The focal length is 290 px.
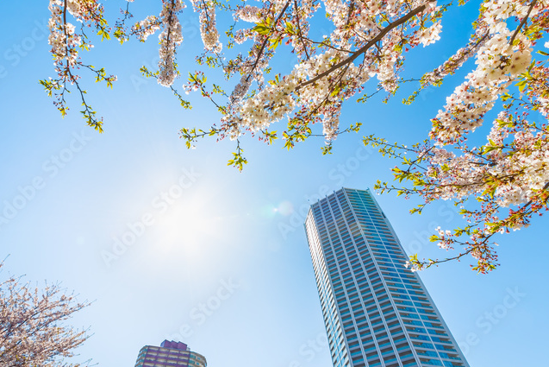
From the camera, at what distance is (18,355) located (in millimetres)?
5742

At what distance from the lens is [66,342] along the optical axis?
276 inches

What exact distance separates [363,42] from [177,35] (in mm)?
2780

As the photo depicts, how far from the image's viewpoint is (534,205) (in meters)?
4.23

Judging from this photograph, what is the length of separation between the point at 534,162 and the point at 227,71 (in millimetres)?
4006

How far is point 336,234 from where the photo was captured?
7999cm

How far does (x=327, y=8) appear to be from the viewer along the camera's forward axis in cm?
484

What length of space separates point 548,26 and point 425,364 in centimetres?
5826

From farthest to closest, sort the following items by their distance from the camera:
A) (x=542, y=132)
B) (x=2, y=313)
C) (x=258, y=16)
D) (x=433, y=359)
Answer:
(x=433, y=359) > (x=2, y=313) > (x=542, y=132) > (x=258, y=16)

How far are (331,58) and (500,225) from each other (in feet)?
9.62

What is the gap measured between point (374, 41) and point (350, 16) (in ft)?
3.69

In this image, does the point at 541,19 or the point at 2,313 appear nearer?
the point at 541,19

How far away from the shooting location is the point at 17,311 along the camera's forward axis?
255 inches

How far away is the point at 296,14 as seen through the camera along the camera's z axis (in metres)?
3.41

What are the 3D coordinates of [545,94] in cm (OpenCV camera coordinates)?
(323, -102, 435)

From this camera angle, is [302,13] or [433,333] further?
[433,333]

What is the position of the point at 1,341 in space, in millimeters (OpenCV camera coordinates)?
(-6772, 3900, 5676)

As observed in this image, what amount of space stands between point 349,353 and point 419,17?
6201cm

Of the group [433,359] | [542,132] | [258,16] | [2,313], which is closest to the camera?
[258,16]

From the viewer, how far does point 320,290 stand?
78.0m

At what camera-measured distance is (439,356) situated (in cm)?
5089

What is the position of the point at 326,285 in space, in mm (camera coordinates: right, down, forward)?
(11422, 25870, 71637)

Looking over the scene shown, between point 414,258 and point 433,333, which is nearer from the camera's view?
point 414,258
